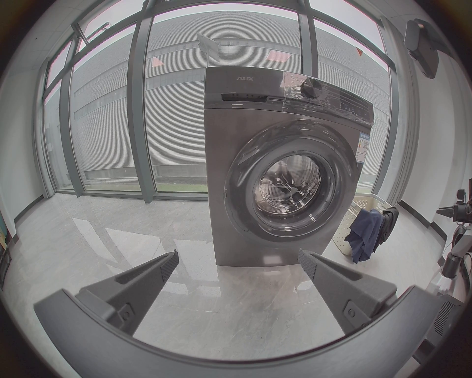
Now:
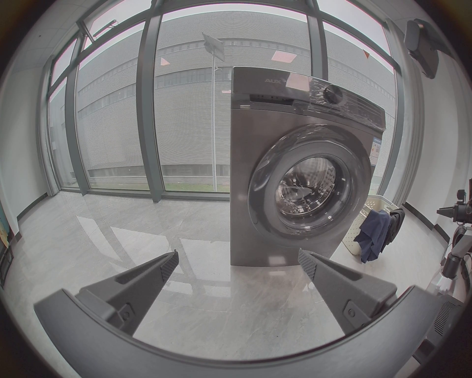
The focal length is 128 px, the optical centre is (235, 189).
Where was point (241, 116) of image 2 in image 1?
[214, 115]
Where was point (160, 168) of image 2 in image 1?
[152, 169]
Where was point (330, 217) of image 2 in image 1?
[312, 218]
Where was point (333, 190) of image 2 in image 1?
[318, 189]
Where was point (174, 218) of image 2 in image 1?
[165, 218]
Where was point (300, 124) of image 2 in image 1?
[275, 121]
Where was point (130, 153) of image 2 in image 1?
[123, 155]
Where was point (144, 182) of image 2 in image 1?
[137, 183]
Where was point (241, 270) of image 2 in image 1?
[227, 270]
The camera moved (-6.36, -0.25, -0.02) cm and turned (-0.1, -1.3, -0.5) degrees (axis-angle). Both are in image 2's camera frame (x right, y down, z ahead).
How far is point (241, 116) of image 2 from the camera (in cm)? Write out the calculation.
Match in image 1: (214, 115)
Lens distortion: too large to triangulate
Depth by eye ~ 31.8 cm
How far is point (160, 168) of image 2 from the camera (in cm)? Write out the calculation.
Match in image 1: (152, 169)
Lens distortion: too large to triangulate
Depth by eye ~ 117.6 cm
